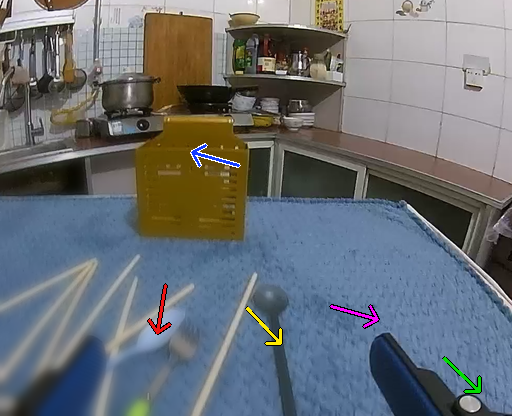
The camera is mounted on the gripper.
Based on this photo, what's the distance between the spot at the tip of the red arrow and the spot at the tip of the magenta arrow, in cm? approximately 22.1 centimeters
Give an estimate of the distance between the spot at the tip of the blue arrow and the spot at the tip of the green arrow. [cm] approximately 42.1 centimeters
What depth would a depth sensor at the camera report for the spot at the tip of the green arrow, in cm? approximately 20.2 centimeters
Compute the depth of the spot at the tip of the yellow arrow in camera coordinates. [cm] approximately 26.2 centimeters
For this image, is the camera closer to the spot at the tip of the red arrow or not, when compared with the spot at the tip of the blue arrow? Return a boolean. true
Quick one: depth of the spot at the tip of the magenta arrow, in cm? approximately 30.5 centimeters
